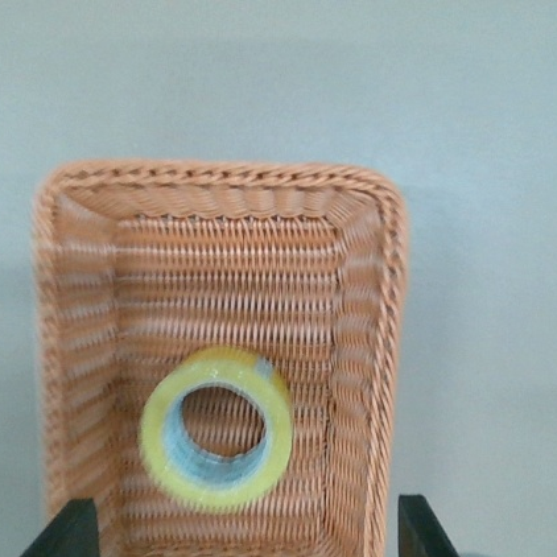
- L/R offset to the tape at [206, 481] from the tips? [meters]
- left 0.04 meters
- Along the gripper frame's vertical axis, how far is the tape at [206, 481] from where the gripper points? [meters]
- down 0.09 meters
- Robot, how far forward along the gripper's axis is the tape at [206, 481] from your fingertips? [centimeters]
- 21 centimeters
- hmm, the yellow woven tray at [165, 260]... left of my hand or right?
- left
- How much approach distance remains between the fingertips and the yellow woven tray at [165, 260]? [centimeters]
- 23 centimeters
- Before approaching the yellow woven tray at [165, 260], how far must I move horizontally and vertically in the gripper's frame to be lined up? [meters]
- left 0.07 meters and up 0.08 meters
